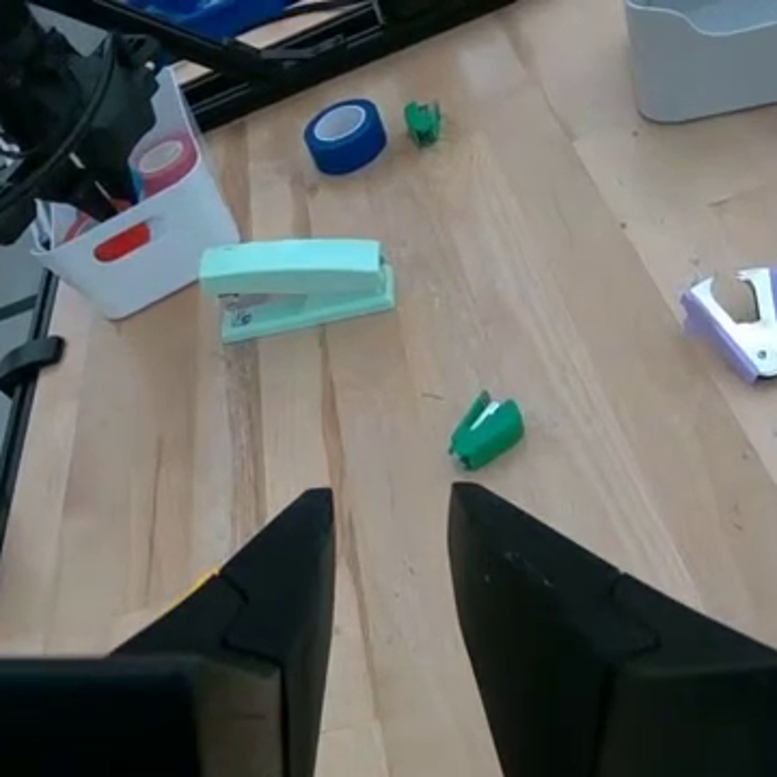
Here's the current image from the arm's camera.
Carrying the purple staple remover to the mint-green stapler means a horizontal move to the left in the frame.
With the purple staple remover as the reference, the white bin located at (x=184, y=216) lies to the left in the picture.
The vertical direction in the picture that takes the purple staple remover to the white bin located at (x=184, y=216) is up.
